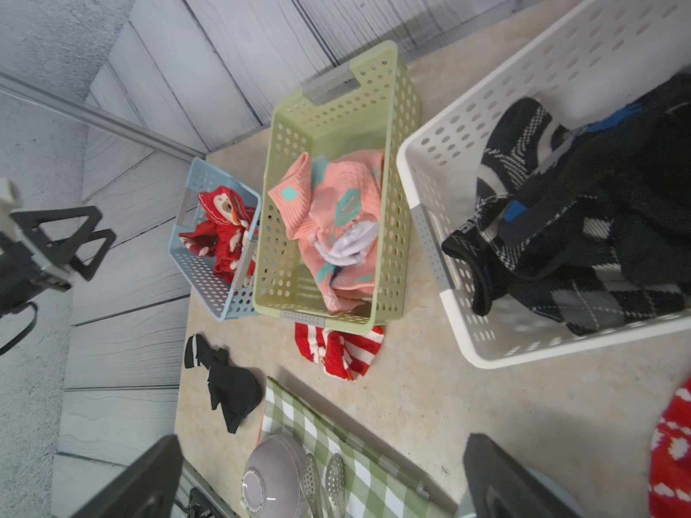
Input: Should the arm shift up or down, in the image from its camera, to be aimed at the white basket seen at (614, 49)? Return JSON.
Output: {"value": "up"}
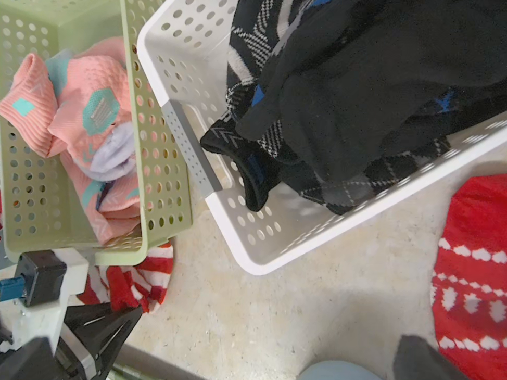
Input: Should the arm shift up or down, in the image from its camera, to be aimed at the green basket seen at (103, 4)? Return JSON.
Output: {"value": "up"}
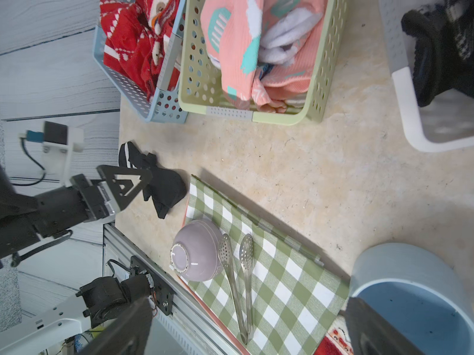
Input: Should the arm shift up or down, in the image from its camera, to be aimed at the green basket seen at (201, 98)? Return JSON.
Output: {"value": "up"}
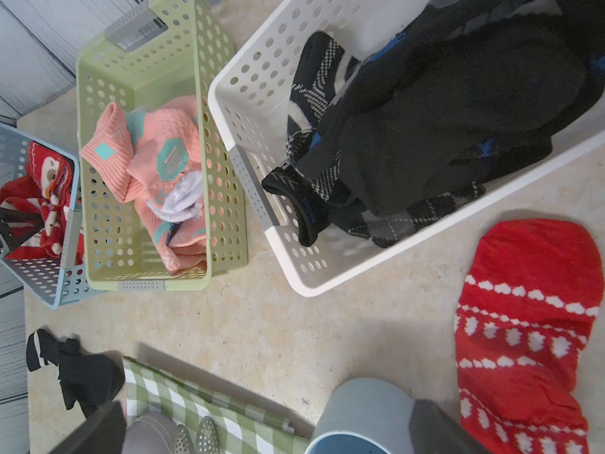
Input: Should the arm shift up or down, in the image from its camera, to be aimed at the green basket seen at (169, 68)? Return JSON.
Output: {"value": "up"}
